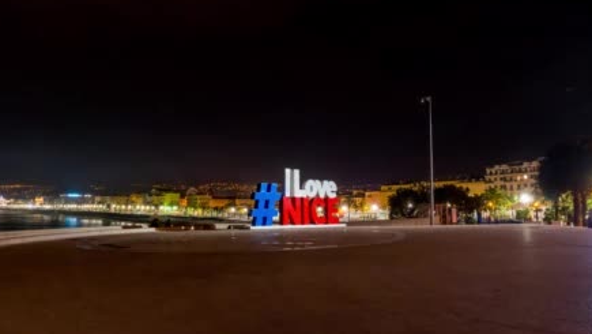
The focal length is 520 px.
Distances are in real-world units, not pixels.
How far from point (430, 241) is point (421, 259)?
24.8ft

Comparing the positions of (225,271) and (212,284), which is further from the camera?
(225,271)

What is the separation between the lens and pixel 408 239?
2391 cm

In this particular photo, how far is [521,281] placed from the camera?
10.3m

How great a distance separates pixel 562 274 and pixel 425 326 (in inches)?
239

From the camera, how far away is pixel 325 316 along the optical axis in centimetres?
730

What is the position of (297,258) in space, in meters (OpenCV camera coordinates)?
(0.04, 2.75, 15.45)

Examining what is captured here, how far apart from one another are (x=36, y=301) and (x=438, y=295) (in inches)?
270

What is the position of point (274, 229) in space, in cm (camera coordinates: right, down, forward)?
(-138, 402, 3290)

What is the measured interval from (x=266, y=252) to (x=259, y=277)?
235 inches

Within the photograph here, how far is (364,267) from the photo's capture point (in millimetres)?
12893

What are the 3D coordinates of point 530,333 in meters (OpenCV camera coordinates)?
(2.87, 2.04, 6.25)

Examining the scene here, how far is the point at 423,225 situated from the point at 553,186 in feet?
68.2

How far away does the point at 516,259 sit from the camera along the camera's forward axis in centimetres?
1438

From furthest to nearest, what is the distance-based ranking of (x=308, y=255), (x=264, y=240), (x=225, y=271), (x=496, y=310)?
1. (x=264, y=240)
2. (x=308, y=255)
3. (x=225, y=271)
4. (x=496, y=310)

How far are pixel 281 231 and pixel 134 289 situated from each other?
22071mm

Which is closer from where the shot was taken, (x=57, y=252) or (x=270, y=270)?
(x=270, y=270)

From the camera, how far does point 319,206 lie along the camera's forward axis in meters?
36.8

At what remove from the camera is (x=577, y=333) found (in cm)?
622

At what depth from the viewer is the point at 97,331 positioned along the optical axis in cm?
666

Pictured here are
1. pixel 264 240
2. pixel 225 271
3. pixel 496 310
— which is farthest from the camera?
pixel 264 240

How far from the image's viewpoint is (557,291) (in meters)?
9.11

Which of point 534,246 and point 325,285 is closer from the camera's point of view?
point 325,285
